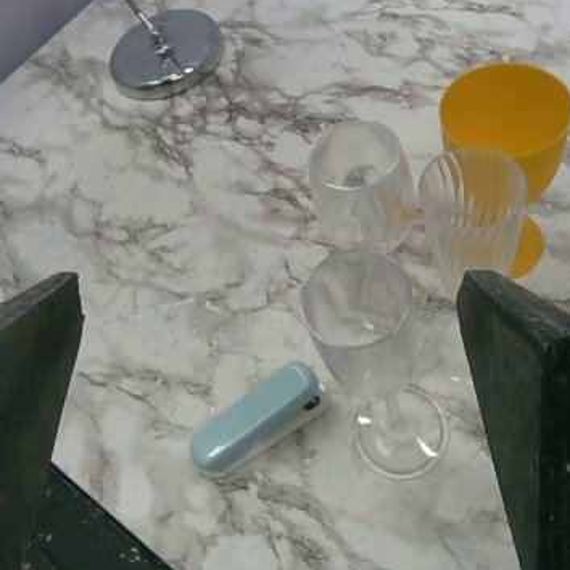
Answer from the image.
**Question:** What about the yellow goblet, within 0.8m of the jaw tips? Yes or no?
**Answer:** Yes

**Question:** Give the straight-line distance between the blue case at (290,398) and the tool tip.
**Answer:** 0.318m

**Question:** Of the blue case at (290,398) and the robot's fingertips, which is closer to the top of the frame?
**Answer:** The robot's fingertips

